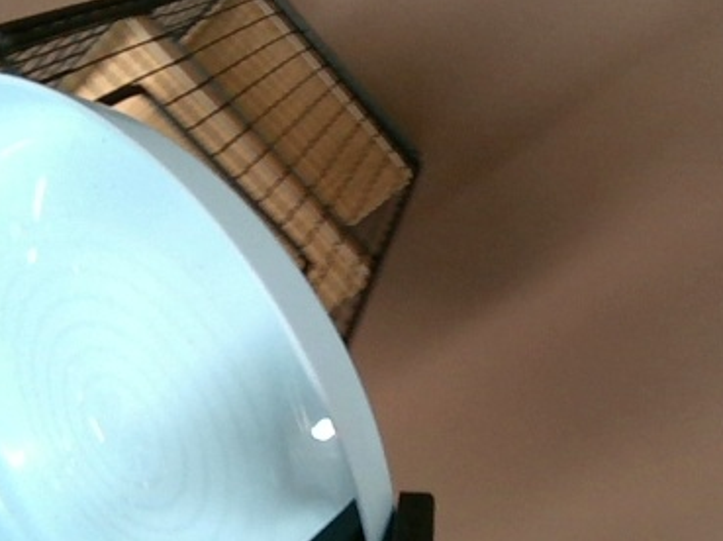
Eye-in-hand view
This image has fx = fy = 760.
Estimate how far the plate at (98,361) lies from the spot at pixel (210,449) in the physical scene. In centimeters, please. Say it as you would aloud. Four centimetres
Checking: how far is the spot at pixel (582,153) from my camera right now? In centimeters, please. Say it as you would aloud. Forty-six centimetres
Please report the distance between the lens and the plate at (98,361). In centimeters, please. Say it as you would aloud. Twenty centimetres
